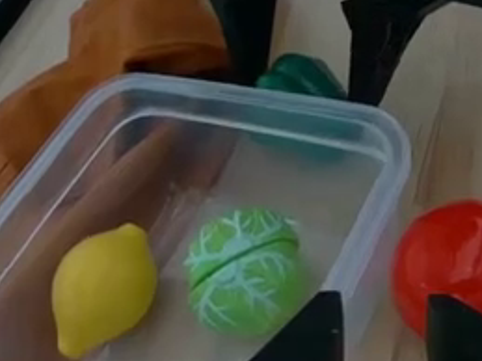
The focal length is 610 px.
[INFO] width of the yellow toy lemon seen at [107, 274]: 5cm
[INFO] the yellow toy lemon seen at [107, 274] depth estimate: 26cm
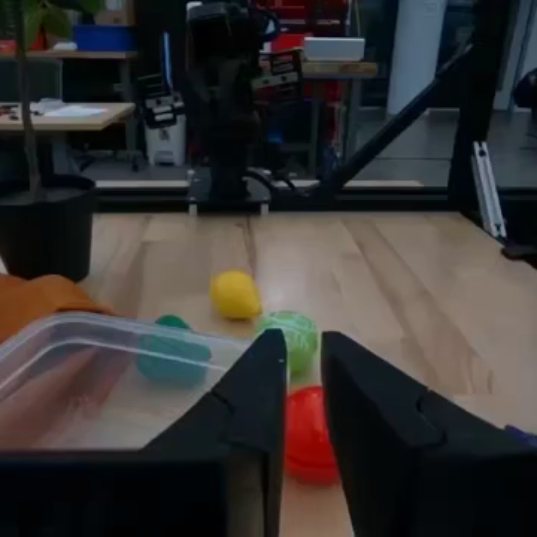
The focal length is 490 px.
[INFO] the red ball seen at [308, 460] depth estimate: 27cm
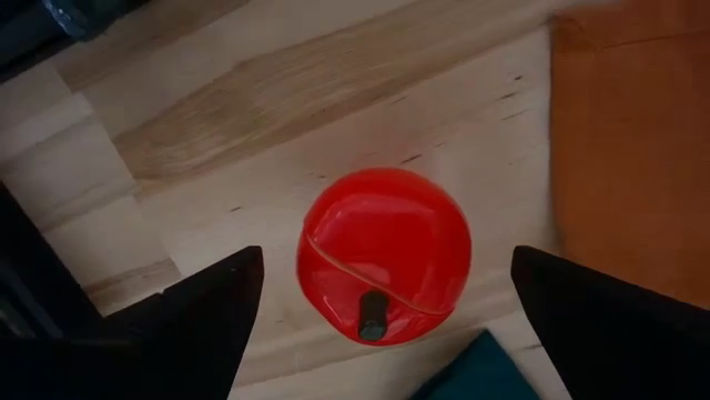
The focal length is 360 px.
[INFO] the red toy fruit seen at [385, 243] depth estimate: 10cm
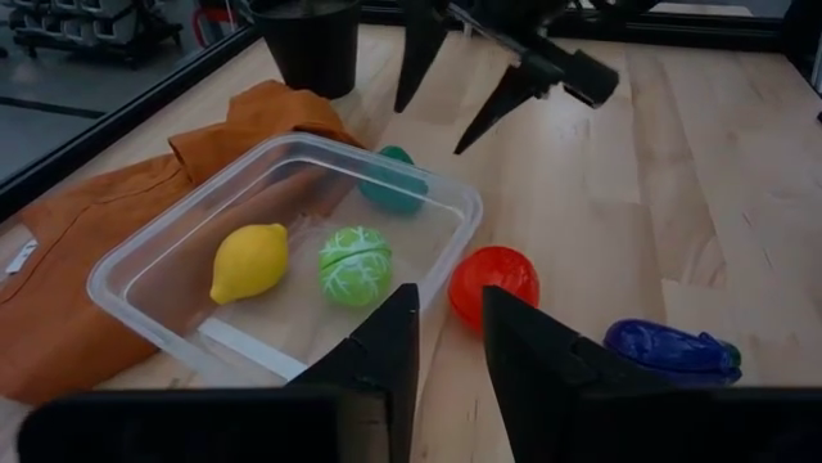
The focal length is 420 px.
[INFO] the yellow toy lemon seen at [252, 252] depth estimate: 26cm
